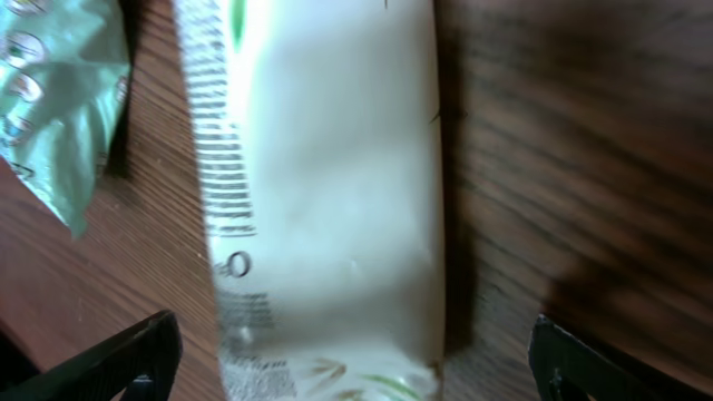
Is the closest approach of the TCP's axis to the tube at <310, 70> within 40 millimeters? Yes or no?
No

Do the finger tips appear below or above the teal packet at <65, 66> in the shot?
The finger tips appear below the teal packet at <65, 66> in the shot.

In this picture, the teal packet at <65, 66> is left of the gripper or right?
Easy: left.

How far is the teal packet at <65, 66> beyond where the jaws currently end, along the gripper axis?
Roughly 68 millimeters.

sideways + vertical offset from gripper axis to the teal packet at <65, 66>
The gripper should go 107 millimeters to the left and 61 millimeters up.

